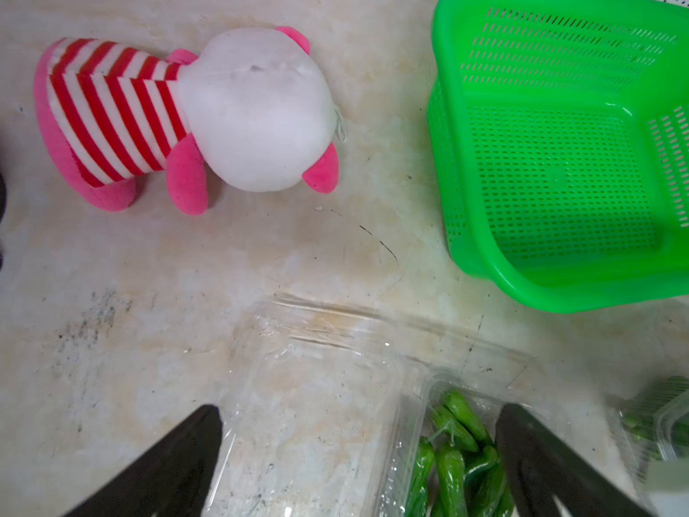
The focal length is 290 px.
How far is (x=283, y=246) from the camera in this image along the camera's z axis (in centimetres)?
26.1

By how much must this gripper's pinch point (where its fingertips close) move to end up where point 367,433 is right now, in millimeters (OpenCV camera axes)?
(15, 88, 149)

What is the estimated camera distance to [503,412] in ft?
0.298

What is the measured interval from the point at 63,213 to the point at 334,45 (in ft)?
0.941

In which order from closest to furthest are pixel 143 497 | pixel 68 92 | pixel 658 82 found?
pixel 143 497, pixel 68 92, pixel 658 82

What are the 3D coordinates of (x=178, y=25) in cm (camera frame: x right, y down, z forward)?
(-15.8, -20.9, 28.4)

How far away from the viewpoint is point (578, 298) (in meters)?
0.190

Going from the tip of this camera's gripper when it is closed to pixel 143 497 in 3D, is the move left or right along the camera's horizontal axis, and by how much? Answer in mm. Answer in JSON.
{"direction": "left", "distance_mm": 49}

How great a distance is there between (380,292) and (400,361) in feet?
0.199

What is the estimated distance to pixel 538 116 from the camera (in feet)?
1.120

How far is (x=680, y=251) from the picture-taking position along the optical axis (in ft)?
1.075

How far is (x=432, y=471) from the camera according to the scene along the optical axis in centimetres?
23.1

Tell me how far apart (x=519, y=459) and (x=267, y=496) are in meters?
0.212

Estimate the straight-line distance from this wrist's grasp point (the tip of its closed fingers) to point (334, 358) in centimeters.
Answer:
15.9

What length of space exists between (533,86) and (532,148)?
2.67 inches

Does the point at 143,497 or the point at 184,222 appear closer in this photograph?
the point at 143,497

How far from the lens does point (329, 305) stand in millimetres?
258

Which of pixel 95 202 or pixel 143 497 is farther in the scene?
pixel 95 202

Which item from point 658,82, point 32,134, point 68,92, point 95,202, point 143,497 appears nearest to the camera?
point 143,497

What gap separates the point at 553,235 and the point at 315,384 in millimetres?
292

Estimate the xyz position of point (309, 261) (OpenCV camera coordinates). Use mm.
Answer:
(-30, 3, 262)

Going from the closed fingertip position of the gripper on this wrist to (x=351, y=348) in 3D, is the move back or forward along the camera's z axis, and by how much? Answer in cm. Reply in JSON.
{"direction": "forward", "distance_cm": 15.9}

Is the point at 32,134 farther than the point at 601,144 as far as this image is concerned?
No

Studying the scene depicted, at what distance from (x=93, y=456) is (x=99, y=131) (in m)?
0.204

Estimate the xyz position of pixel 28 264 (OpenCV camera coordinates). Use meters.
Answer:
(-0.233, 0.004, 0.226)

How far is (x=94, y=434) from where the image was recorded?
8.39 inches

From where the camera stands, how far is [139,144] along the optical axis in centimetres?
19.7
